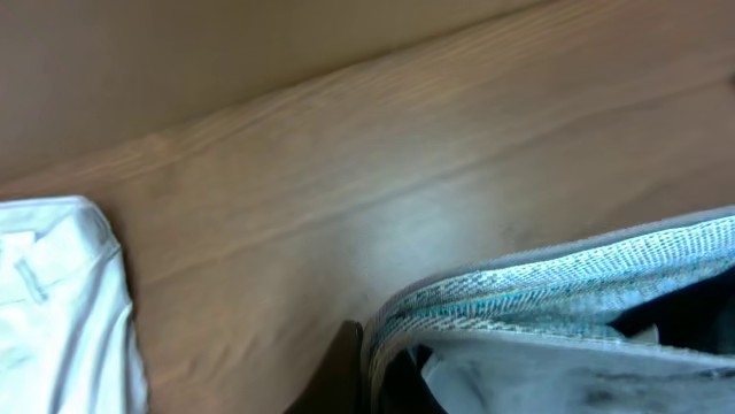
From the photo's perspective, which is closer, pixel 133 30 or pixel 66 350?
pixel 133 30

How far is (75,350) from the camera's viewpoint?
1.040 ft

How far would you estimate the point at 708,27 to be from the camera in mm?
452

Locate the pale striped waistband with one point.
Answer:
(551, 286)

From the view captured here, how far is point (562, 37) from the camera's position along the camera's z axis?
45.1 cm

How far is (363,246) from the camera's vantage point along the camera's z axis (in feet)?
1.282

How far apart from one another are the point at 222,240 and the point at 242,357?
0.391ft

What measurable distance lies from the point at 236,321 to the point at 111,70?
25.2 centimetres

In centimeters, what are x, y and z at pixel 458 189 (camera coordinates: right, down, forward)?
(9.7, -2.1, 40.5)

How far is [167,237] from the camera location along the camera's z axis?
0.394m

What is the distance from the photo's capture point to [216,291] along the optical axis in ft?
1.249

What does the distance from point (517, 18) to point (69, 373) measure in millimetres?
592

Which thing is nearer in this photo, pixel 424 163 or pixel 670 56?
pixel 424 163

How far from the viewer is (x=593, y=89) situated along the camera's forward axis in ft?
1.422

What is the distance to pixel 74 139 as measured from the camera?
38.4 cm

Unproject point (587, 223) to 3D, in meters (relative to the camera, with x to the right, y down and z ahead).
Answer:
(0.232, 0.017, 0.395)

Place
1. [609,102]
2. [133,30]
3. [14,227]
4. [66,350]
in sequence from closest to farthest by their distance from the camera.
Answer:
[133,30] → [66,350] → [14,227] → [609,102]

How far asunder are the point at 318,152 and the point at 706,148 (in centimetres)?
43.5
